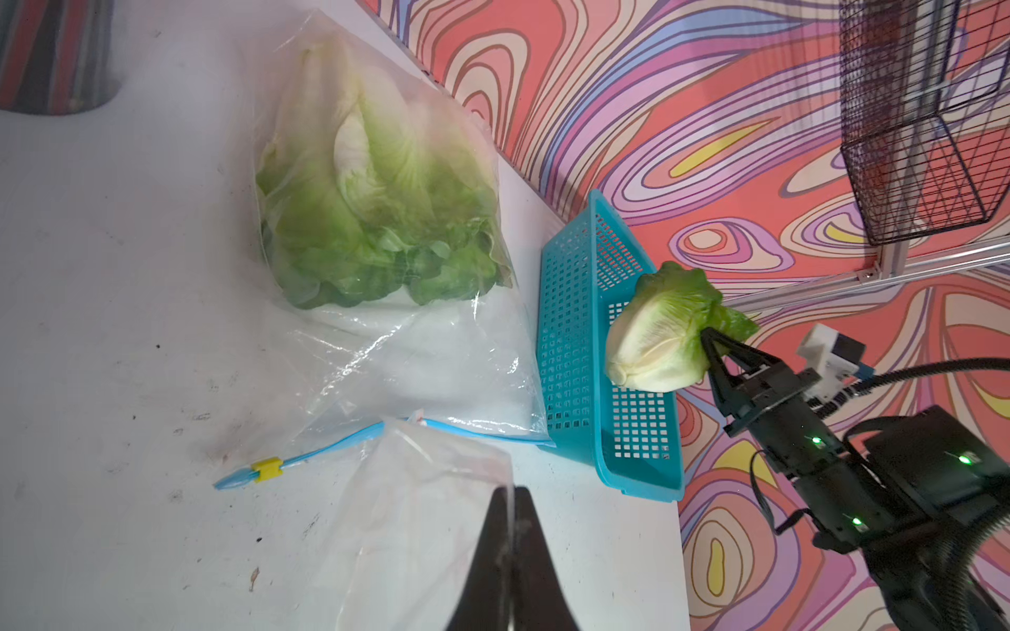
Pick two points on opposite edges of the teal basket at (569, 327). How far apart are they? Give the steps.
True size ≈ 31.2 cm
Edges: (583, 211), (614, 488)
Size in pixels = √((614 - 583)² + (488 - 211)²) = 279 px
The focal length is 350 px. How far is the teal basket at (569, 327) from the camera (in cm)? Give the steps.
Depth = focal length × true size / size in pixels = 350 × 31.2 / 279 = 39.1 cm
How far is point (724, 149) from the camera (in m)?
0.53
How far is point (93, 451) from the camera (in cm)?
16.9
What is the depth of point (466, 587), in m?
0.06
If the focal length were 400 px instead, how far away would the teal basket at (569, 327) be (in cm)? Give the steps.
Depth = focal length × true size / size in pixels = 400 × 31.2 / 279 = 44.7 cm
